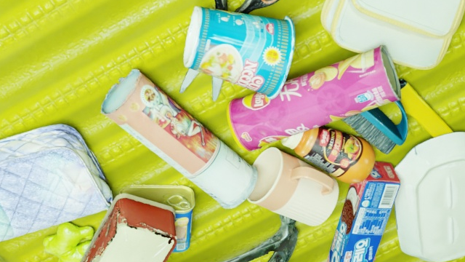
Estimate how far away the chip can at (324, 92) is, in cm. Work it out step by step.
Edge pixels: (231, 127), (395, 69)
Real span across the line of sight ≈ 21.6 cm
Apparent span = √((395 - 231)² + (127 - 69)²) = 174 px
Focal length ≈ 670 px
Distance = focal length × real span / apparent span = 670 × 21.6 / 174 = 83.2 cm
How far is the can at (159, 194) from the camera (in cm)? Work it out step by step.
Edge pixels: (130, 185), (186, 249)
Real span across the line of sight ≈ 12.0 cm
Apparent span = √((186 - 130)² + (249 - 185)²) = 85 px
Distance = focal length × real span / apparent span = 670 × 12.0 / 85 = 94.6 cm
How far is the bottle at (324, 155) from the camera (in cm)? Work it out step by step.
Edge pixels: (289, 136), (364, 180)
Real span across the line of sight ≈ 11.9 cm
Apparent span = √((364 - 289)² + (180 - 136)²) = 87 px
Distance = focal length × real span / apparent span = 670 × 11.9 / 87 = 91.6 cm
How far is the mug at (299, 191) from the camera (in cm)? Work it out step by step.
Edge pixels: (253, 164), (337, 202)
Real span across the line of sight ≈ 12.7 cm
Apparent span = √((337 - 253)² + (202 - 164)²) = 92 px
Distance = focal length × real span / apparent span = 670 × 12.7 / 92 = 92.5 cm
